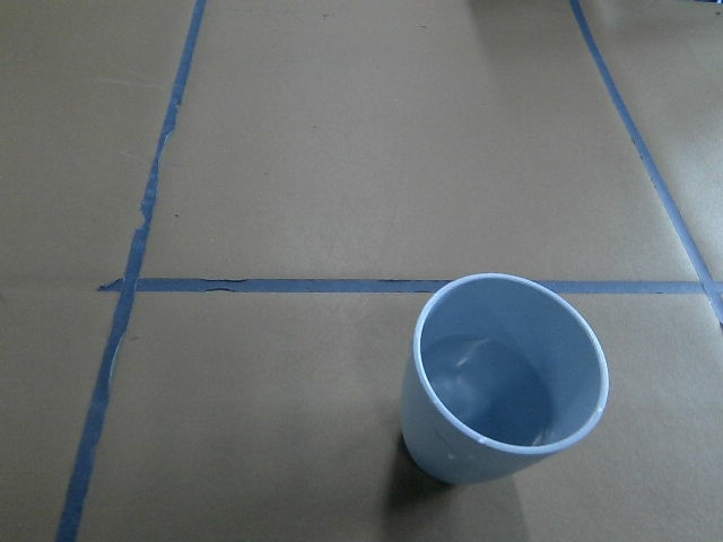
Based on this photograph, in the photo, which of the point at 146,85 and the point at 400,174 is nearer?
the point at 400,174

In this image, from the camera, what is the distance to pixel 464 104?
1.535 ft

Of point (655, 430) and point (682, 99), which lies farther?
point (682, 99)

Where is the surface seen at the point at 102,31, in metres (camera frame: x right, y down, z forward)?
(-0.240, -0.220, 0.480)

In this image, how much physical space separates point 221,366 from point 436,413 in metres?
0.156

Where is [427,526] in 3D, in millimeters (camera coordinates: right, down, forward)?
(33, 132, 268)

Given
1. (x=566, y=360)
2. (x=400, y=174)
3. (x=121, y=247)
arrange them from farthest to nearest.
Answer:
(x=400, y=174)
(x=121, y=247)
(x=566, y=360)

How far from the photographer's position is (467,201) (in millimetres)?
401

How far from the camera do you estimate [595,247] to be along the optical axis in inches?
15.22

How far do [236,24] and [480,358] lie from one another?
408mm

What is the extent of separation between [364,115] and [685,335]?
0.294 meters

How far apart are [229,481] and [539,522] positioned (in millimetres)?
164

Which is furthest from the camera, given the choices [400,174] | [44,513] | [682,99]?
[682,99]

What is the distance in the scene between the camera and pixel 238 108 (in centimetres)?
43.7

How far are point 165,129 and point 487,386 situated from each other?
0.314m

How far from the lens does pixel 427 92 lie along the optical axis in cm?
47.2

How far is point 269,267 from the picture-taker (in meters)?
0.350

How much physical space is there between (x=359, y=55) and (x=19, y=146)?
296 mm

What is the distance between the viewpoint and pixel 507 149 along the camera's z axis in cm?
43.9

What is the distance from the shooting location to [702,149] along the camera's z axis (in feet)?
1.519

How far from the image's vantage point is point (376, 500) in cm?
27.3

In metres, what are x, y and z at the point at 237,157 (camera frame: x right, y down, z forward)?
(-0.097, -0.087, 0.405)

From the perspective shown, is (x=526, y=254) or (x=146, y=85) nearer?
(x=526, y=254)
